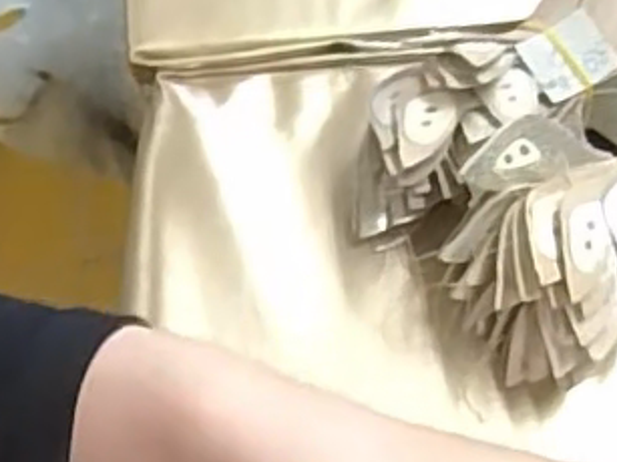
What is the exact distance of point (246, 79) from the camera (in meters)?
0.48

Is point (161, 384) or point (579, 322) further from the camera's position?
point (579, 322)

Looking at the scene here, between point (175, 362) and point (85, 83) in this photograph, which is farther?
point (85, 83)

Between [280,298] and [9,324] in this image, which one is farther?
[280,298]

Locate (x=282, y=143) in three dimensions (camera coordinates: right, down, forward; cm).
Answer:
(-1.0, -3.5, 47.0)

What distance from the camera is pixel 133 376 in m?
0.29

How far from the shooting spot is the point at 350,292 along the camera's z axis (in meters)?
0.44

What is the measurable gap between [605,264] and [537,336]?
4.1cm

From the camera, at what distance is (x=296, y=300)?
43.3cm

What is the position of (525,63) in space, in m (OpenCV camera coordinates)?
(0.081, -0.063, 0.428)

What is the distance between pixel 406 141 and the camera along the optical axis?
411 millimetres

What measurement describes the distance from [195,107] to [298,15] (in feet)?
0.19

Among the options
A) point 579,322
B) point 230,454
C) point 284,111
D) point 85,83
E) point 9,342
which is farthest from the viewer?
point 85,83

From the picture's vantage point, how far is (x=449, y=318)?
41.8cm

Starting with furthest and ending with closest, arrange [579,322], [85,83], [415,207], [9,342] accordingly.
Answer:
[85,83], [415,207], [579,322], [9,342]

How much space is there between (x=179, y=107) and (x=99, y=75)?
23.3cm

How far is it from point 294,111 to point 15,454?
0.21m

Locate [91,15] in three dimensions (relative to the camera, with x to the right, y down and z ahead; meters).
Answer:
(-0.118, -0.118, 0.642)

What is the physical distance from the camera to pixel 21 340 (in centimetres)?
31.4

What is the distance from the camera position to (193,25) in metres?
0.49

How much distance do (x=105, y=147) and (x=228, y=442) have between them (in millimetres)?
515

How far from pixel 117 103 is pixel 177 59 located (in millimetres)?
248

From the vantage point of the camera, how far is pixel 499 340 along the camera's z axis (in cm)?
41.7
